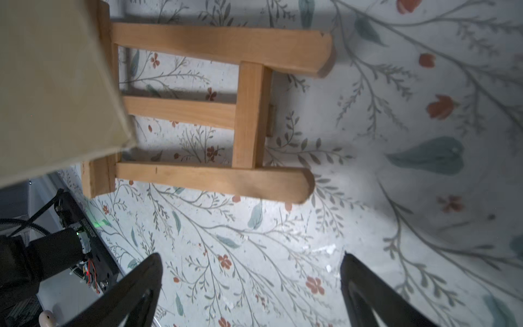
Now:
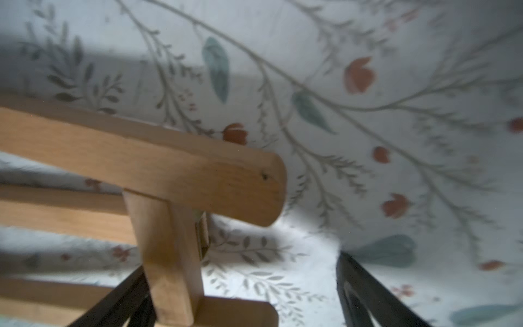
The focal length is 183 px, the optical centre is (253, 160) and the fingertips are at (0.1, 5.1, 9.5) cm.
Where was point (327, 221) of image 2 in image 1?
[375, 123]
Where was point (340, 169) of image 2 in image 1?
[389, 75]
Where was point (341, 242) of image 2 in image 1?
[386, 144]
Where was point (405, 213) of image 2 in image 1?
[451, 114]
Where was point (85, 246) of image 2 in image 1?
[191, 146]
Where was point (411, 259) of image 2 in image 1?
[460, 165]
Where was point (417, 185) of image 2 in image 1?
[463, 86]
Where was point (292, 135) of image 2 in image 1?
[352, 50]
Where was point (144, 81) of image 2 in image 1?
[259, 24]
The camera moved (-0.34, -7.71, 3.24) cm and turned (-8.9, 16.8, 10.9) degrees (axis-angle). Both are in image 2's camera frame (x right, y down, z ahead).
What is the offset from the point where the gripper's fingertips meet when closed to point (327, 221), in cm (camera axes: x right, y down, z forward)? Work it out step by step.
Same point in image 1: (375, 123)
Lens distortion: small
Corrected for the turn = (375, 123) rotated by (8.9, -16.8, -10.9) degrees = (302, 83)
Parallax in y = 83 - 221 = -138 px
Pixels from centre = 83 - 160 = -77 px
Depth = (focal length * move down - pixels from centre * move ahead) / parallax = (183 * (-7.71) - (-77) * 3.24) / (-138) = (-1410.93 - (-249.48)) / (-138) = -1161.45 / (-138) = 8.4 cm
Right of the camera ≈ 3.4 cm
Down from the camera ≈ 2.6 cm
From the fingertips = (right, down, depth) - fingertips = (3.4, 2.6, 8.4) - (0.1, 5.1, 9.5) = (3.3, -2.5, -1.1) cm
Between the fingers? no
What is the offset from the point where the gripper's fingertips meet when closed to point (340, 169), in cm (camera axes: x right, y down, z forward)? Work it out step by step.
Same point in image 1: (389, 75)
Lens distortion: small
Corrected for the turn = (389, 75) rotated by (8.9, -16.8, -10.9) degrees = (308, 35)
Parallax in y = 35 - 169 = -134 px
Pixels from centre = 35 - 160 = -125 px
Depth = (focal length * move down - pixels from centre * move ahead) / parallax = (183 * (-7.71) - (-125) * 3.24) / (-134) = (-1410.93 - (-405)) / (-134) = -1005.93 / (-134) = 7.5 cm
Right of the camera = (x - centre x) * depth / focal length = (340 - 253) * 7.5 / 183 = 3.6 cm
Down from the camera = (y - centre y) * depth / focal length = (169 - 160) * 7.5 / 183 = 0.4 cm
From the fingertips = (right, down, depth) - fingertips = (3.6, 0.4, 7.5) - (0.1, 5.1, 9.5) = (3.5, -4.7, -2.0) cm
Between the fingers? no
